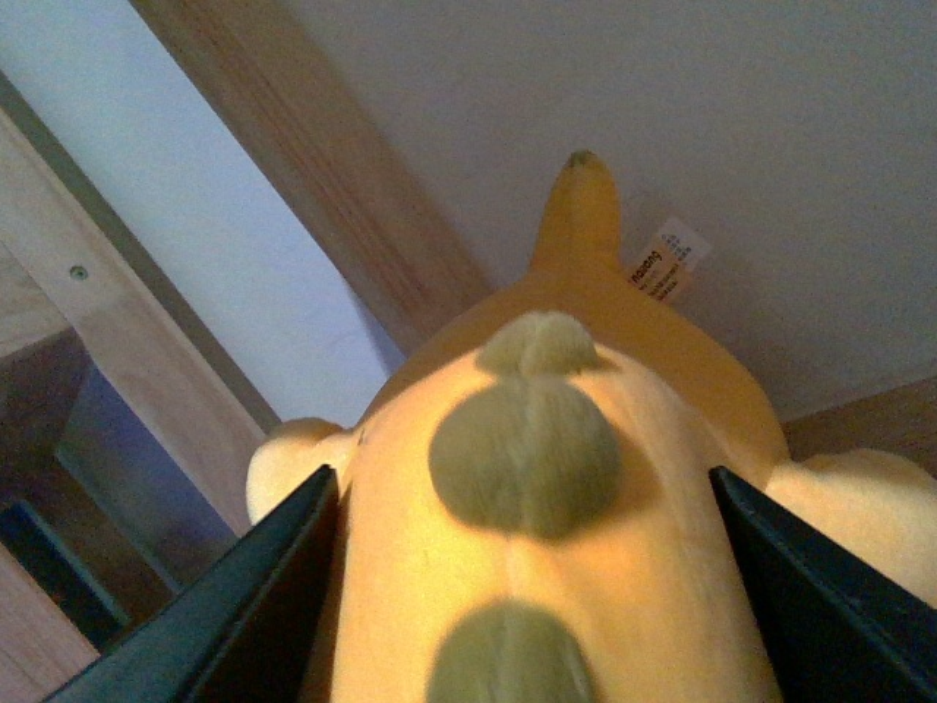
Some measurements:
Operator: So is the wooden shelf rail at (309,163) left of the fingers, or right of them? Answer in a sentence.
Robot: Measured against the claw, the wooden shelf rail at (309,163) lies left.
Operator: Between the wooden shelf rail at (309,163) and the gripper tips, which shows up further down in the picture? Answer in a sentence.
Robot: In the picture, the gripper tips appear further down.
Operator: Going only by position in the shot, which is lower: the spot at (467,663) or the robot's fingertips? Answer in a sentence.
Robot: The spot at (467,663) is lower in the shot.
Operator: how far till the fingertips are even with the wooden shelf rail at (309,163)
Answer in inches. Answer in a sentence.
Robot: Depth-wise, along the approach, the wooden shelf rail at (309,163) lies in front of the fingers by 8.3in.
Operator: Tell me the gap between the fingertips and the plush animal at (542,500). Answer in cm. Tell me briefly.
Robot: The plush animal at (542,500) sits 3.1cm from the gripper's fingertips.
